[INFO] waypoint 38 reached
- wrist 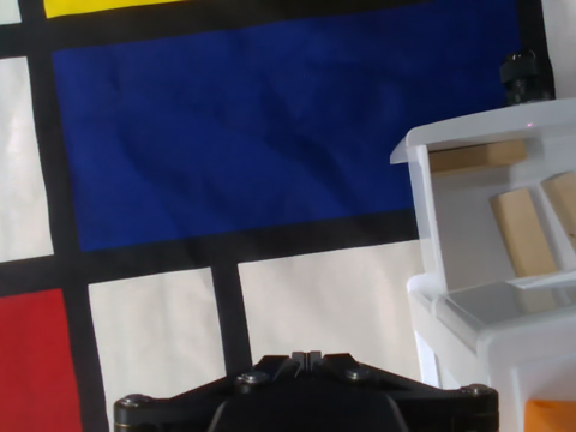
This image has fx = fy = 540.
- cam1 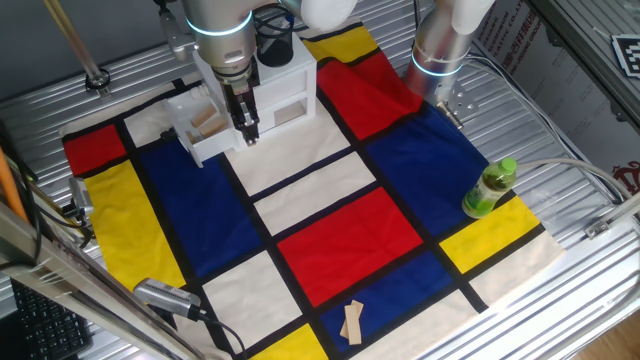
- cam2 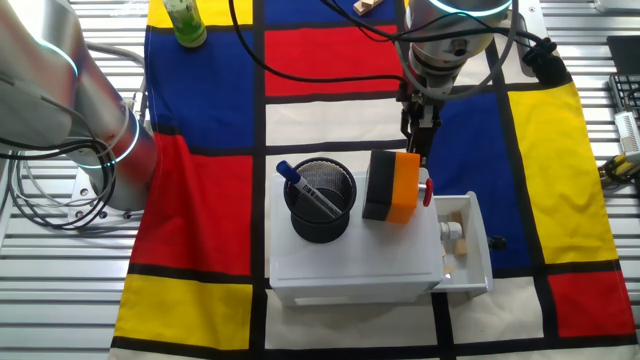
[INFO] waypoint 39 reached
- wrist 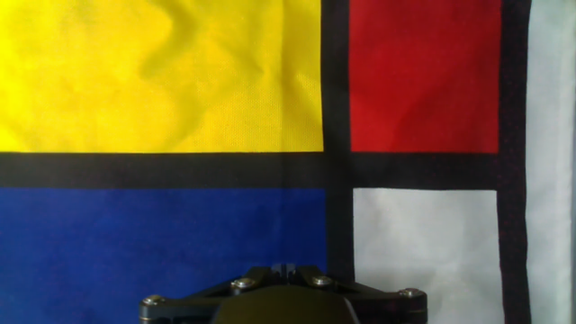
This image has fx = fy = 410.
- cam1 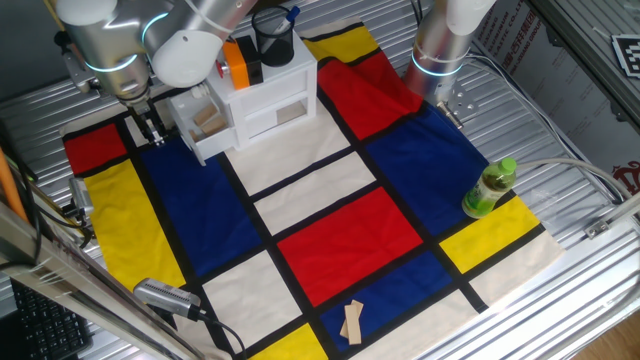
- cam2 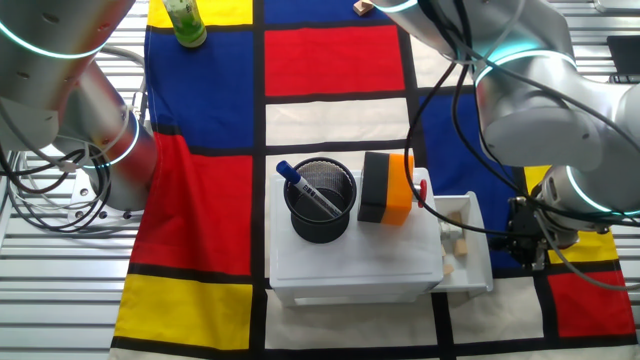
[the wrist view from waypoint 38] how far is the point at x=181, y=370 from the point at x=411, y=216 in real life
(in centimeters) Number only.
21.6
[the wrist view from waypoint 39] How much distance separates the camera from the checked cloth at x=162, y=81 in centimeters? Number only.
29.6
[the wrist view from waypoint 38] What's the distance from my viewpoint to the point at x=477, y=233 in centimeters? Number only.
41.2
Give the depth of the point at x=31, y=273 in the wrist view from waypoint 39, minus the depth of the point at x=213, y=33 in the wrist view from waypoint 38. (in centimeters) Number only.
-12.5
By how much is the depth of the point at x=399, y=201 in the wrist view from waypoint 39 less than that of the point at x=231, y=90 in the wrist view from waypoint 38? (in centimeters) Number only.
13.2
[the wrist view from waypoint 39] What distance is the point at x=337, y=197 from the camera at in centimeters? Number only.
29.7
